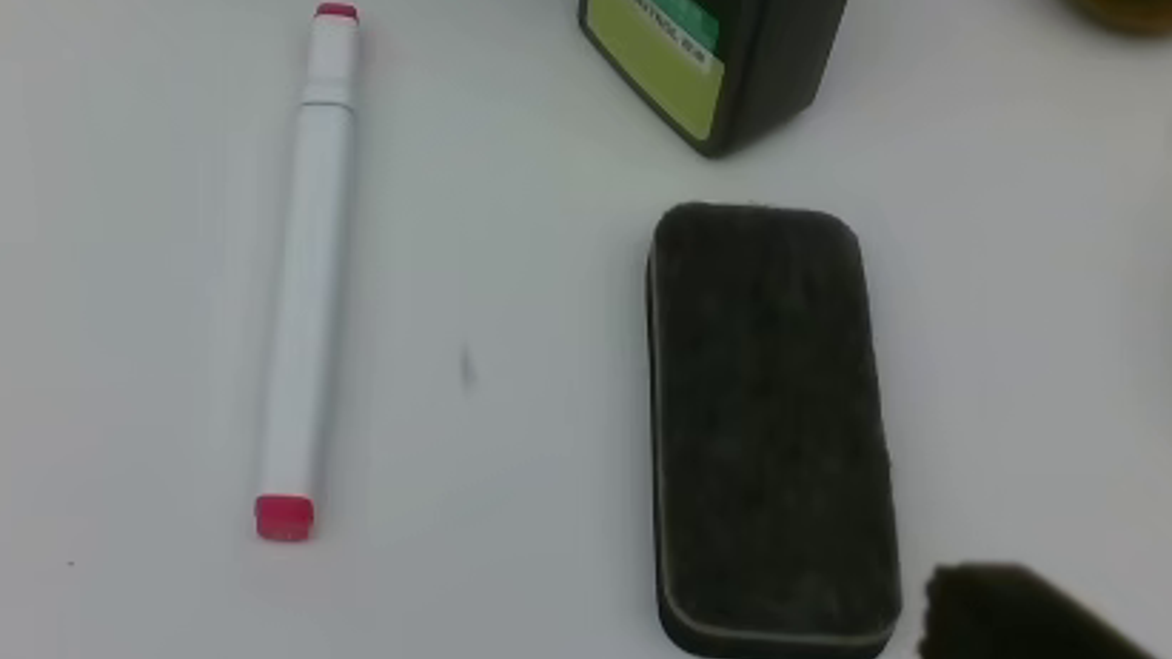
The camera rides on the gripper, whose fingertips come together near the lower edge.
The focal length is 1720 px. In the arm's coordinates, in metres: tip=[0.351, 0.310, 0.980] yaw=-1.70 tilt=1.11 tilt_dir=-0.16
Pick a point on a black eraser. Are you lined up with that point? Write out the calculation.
Black eraser: at (771, 429)
Going straight down, the gripper lands: below the picture
Gap right in the picture ≈ 0.095 m
Gap up in the picture ≈ 0.153 m
Picture right, in the arm's axes = (cos(yaw), sin(yaw)) = (cos(-1.70), sin(-1.70)) = (-0.129, -0.992)
Picture up, in the arm's axes = (-sin(yaw), cos(yaw)) = (0.992, -0.129)
Move = gap right × picture right + gap up × picture up = 0.095 × (-0.129, -0.992) + 0.153 × (0.992, -0.129) = (0.140, -0.114) m
Goal = tip + move = (0.351, 0.310) + (0.140, -0.114) = (0.491, 0.196) m
Distance to move = √(0.140² + (-0.114)²) = 0.181 m
Lined up (within 0.02 m)? 0.181 ≥ 0.02, so no
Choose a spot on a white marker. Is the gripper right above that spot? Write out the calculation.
White marker: at (303, 269)
Going straight down, the gripper lands: below the picture
Gap right in the picture ≈ -0.009 m
Gap up in the picture ≈ 0.203 m
Picture right, in the arm's axes = (cos(yaw), sin(yaw)) = (cos(-1.70), sin(-1.70)) = (-0.129, -0.992)
Picture up, in the arm's axes = (-sin(yaw), cos(yaw)) = (0.992, -0.129)
Move = gap right × picture right + gap up × picture up = -0.009 × (-0.129, -0.992) + 0.203 × (0.992, -0.129) = (0.203, -0.017) m
Goal = tip + move = (0.351, 0.310) + (0.203, -0.017) = (0.554, 0.293) m
Distance to move = √(0.203² + (-0.017)²) = 0.204 m
Lined up (within 0.02 m)? 0.204 ≥ 0.02, so no
